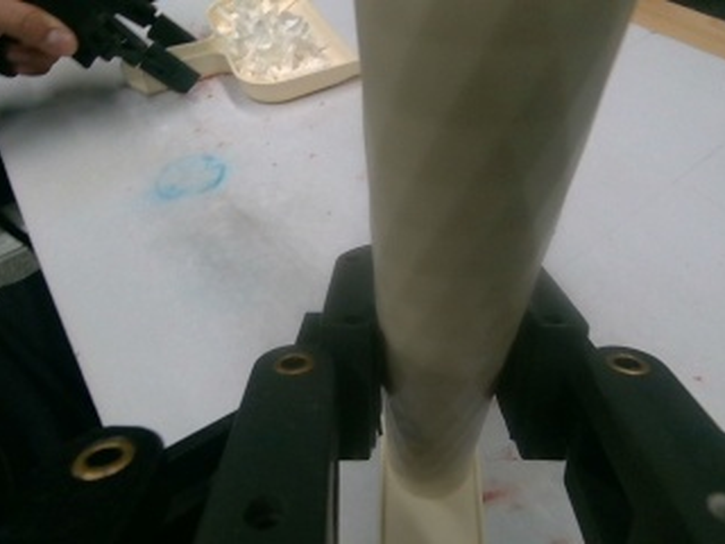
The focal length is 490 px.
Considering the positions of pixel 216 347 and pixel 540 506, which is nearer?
pixel 540 506

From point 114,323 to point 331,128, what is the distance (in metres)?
0.20

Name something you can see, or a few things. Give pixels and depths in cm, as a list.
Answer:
- dustpan [279, 37]: 40.9 cm
- brush handle [470, 205]: 5.5 cm

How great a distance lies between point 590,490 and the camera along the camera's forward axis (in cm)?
6.7

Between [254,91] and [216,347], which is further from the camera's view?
[254,91]

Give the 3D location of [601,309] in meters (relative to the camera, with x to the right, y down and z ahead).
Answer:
(0.124, 0.019, 0.248)

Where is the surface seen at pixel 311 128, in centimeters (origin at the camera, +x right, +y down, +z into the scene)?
(-3.7, -10.7, 37.0)

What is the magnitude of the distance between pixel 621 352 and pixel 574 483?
0.069ft

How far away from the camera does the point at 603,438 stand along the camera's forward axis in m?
0.06

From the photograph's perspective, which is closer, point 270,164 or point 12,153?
point 270,164

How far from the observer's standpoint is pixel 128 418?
24.1cm

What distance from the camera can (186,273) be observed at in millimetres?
295

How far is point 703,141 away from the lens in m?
0.32

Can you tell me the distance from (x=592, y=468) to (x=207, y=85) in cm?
43.0

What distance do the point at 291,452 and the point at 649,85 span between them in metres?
0.41

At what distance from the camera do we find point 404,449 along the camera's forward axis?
10.1 cm

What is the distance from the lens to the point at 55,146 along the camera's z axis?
38.8cm

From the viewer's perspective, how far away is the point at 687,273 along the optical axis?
25.6 centimetres
